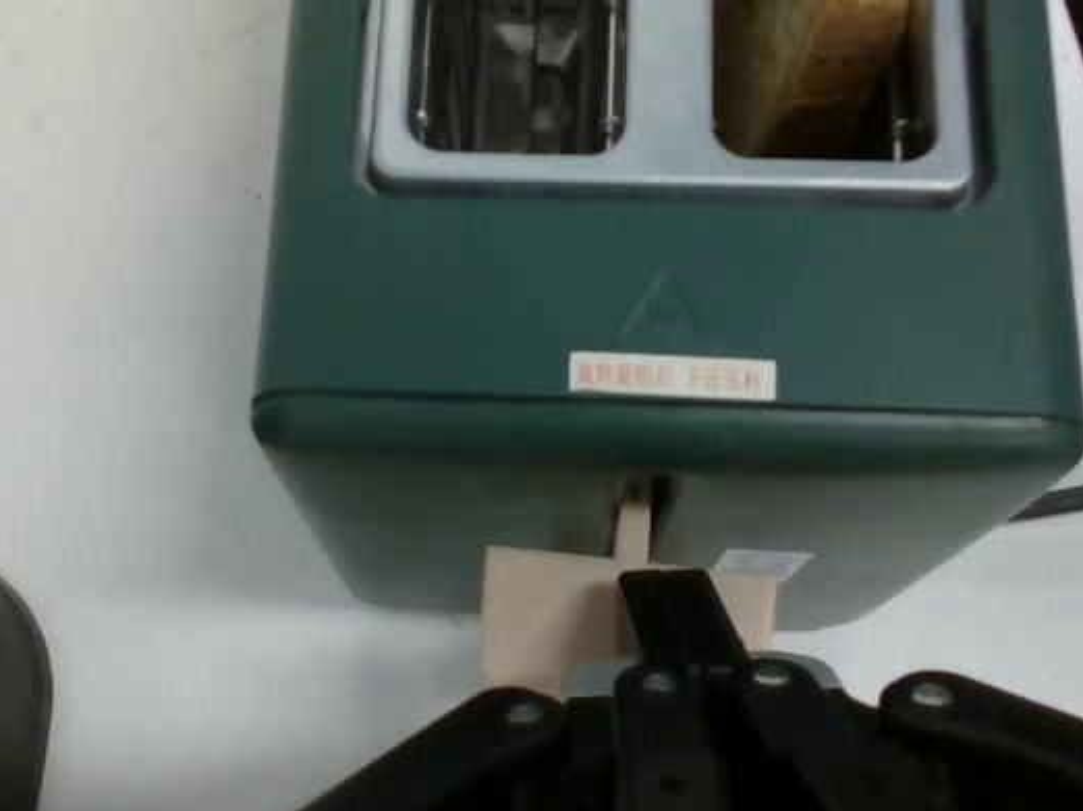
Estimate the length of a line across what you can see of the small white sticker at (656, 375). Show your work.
Physical size ≈ 3.0 cm
Edge pixels: (568, 371), (774, 381)
Size in pixels = √((774 − 568)² + (381 − 371)²) = 206 px
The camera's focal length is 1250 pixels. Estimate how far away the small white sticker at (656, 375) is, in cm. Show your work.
Distance from the camera = focal length × physical size / size in pixels = 1250 × 3.0 / 206 = 18.2 cm
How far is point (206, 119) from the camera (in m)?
0.382
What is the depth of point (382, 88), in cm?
20.2
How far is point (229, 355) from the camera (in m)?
0.356
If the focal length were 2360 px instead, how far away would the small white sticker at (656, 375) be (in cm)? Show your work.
Distance from the camera = focal length × physical size / size in pixels = 2360 × 3.0 / 206 = 34.4 cm
